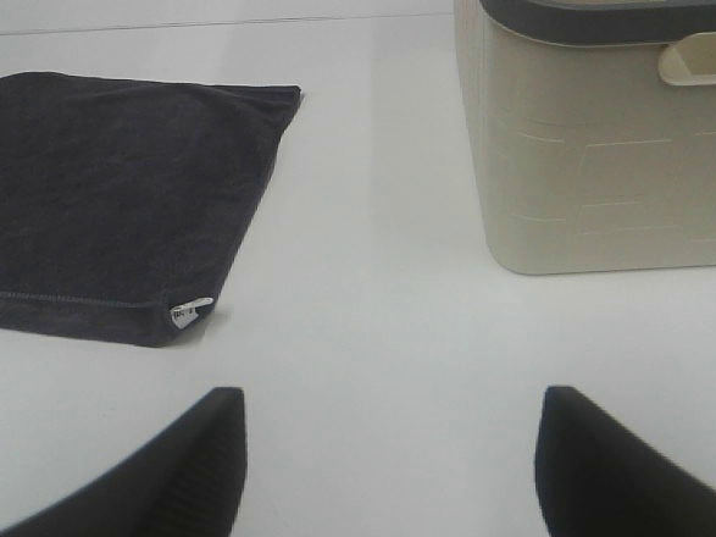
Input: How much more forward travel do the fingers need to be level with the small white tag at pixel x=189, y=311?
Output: about 29.7 centimetres
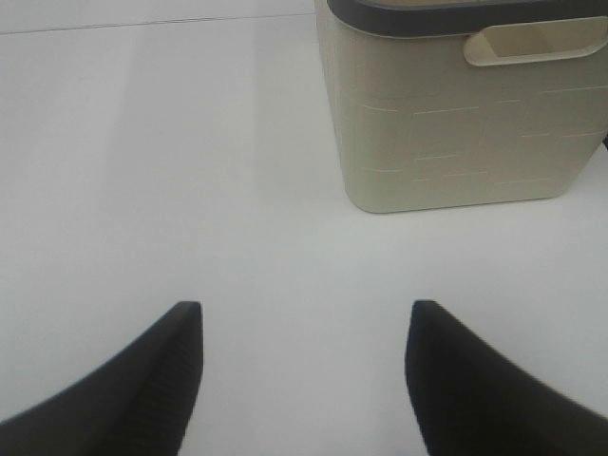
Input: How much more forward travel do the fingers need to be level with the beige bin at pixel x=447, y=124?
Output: about 25.0 centimetres
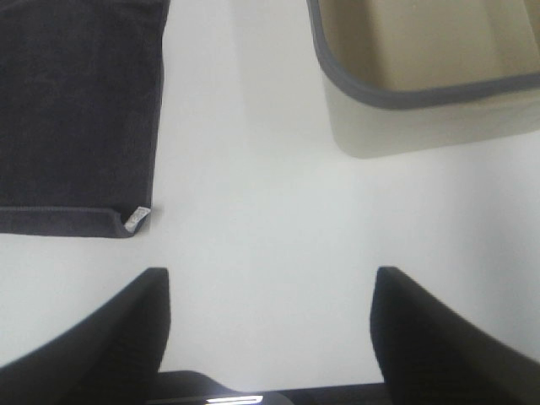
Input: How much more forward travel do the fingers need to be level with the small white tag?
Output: about 29.9 centimetres
